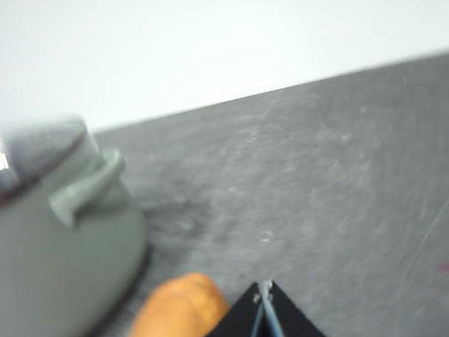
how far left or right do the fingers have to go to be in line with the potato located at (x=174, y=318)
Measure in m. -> 0.05 left
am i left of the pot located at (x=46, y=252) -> no
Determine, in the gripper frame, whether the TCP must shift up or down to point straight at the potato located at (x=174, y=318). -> down
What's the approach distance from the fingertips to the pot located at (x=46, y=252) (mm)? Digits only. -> 147
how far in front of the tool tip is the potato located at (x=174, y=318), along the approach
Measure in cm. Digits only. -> 10
